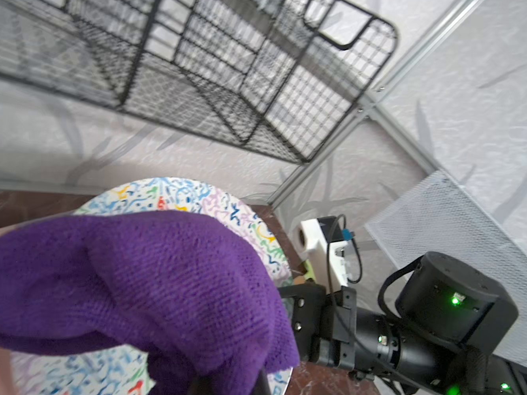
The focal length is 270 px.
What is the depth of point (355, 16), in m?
0.487
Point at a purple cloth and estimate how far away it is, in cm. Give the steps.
Location: (163, 258)
Opposite edges: (16, 230), (251, 389)
Size in the image = √((251 - 16)² + (389 - 230)²) = 284 px
Physical size ≈ 7.1 cm
Depth = focal length × physical size / size in the image = 270 × 7.1 / 284 = 6.8 cm
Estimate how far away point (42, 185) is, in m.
0.447
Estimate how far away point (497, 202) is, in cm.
54.0
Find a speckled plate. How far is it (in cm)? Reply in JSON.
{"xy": [84, 393], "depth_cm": 20.2}
